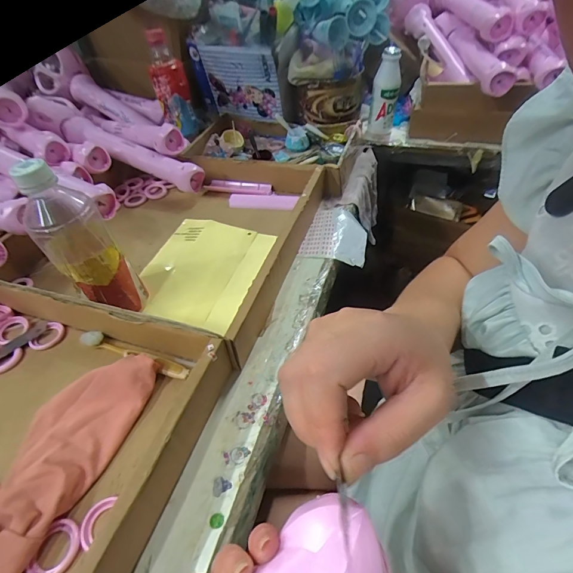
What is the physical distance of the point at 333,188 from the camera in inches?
22.90

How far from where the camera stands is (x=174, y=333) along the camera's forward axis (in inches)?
13.47

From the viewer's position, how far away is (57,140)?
52.4 centimetres

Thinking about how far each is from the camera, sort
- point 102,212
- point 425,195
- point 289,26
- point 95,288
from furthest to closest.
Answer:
point 425,195, point 289,26, point 102,212, point 95,288

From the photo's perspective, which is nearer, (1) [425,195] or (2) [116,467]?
(2) [116,467]

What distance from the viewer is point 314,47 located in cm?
63.1

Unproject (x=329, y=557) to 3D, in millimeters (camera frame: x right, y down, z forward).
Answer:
(17, 107, 138)

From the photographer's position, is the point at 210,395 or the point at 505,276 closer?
the point at 505,276

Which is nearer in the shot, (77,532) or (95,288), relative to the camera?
(77,532)

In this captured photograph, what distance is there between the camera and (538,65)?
1.903ft

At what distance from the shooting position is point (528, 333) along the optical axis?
0.693 ft

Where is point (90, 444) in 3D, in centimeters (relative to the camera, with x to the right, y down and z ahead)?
(-17.1, 13.8, 30.6)

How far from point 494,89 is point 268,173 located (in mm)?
386

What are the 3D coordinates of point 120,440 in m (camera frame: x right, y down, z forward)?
(-0.148, 0.138, 0.313)

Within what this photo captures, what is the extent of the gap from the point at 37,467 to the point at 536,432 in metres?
0.361

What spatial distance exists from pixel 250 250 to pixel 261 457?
27.4cm

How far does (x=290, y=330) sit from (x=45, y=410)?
0.253m

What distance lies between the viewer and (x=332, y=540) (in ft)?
0.464

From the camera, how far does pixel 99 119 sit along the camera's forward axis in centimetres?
64.3

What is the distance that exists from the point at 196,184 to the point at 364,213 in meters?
0.297

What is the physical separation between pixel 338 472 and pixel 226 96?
744mm

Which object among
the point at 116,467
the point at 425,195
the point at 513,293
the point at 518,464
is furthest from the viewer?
the point at 425,195

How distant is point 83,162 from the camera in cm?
52.3
